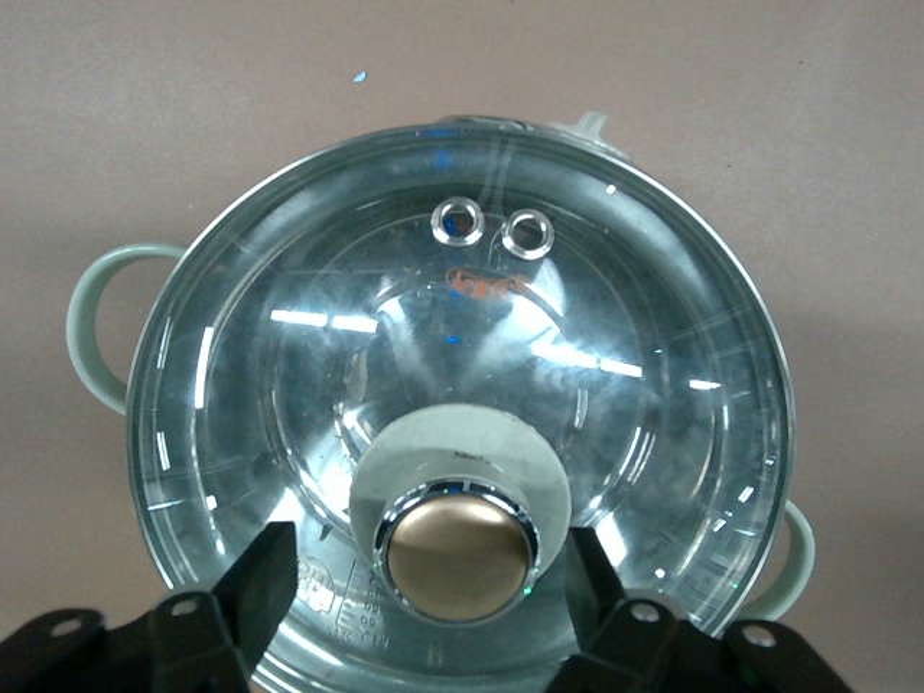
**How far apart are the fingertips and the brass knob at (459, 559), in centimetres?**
It's 2.5 cm.

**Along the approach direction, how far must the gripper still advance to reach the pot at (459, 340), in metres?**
0.048 m forward.

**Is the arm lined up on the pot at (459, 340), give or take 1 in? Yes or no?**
no

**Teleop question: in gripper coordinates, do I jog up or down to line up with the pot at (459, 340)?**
You'd move up.

